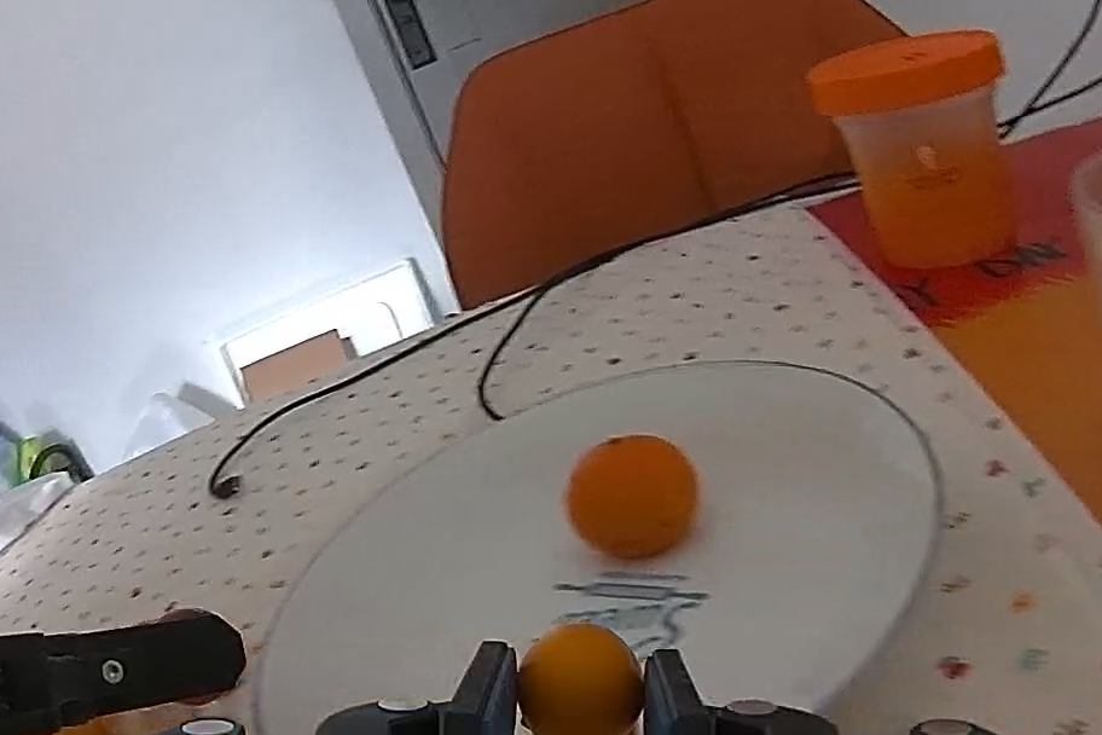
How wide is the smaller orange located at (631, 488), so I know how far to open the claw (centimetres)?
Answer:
4.3 centimeters
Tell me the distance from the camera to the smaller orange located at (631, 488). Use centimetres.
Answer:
28.1 centimeters
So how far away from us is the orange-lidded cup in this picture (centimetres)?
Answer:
37.8 centimeters
